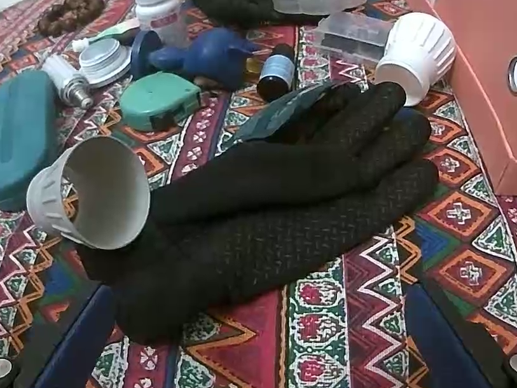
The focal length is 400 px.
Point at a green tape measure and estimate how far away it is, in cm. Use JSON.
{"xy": [162, 100], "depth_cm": 28.4}
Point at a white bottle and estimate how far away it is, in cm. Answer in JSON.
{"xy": [156, 9], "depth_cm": 31.8}
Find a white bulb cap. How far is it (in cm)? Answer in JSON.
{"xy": [418, 51], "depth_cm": 26.0}
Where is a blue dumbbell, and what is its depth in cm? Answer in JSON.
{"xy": [205, 54], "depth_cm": 29.2}
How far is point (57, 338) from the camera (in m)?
0.067
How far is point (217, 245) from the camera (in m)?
0.195
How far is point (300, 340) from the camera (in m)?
0.175
